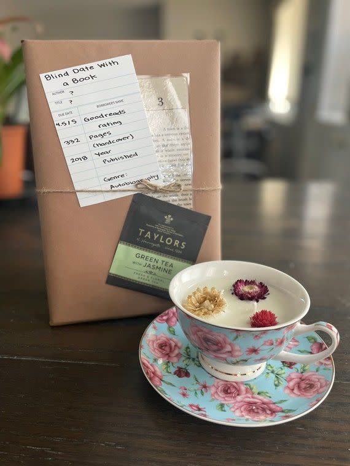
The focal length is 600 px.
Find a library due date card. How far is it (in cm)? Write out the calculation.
Pixel: (101, 127)
Edge pixels: (84, 65), (121, 196)
Apparent size = sqrt((121 - 84)**2 + (196 - 65)**2) = 136 px
True size ~ 11.1 cm
Distance from the camera = focal length * true size / apparent size = 600 * 11.1 / 136 = 49.0 cm
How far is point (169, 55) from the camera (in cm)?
48.4
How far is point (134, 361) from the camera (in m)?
0.470
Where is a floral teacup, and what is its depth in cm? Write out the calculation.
Pixel: (245, 340)
Edge pixels: (170, 296), (330, 355)
Apparent size = sqrt((330 - 170)**2 + (355 - 296)**2) = 171 px
True size ~ 12.4 cm
Distance from the camera = focal length * true size / apparent size = 600 * 12.4 / 171 = 43.5 cm
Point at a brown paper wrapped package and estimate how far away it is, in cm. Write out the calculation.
Pixel: (104, 222)
Edge pixels: (77, 320), (148, 43)
Apparent size = sqrt((148 - 77)**2 + (320 - 43)**2) = 286 px
True size ~ 24.0 cm
Distance from the camera = focal length * true size / apparent size = 600 * 24.0 / 286 = 50.3 cm
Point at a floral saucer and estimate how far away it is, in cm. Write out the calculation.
Pixel: (228, 396)
Edge pixels: (141, 363), (325, 396)
Apparent size = sqrt((325 - 141)**2 + (396 - 363)**2) = 187 px
True size ~ 13.8 cm
Distance from the camera = focal length * true size / apparent size = 600 * 13.8 / 187 = 44.3 cm
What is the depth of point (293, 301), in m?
0.461
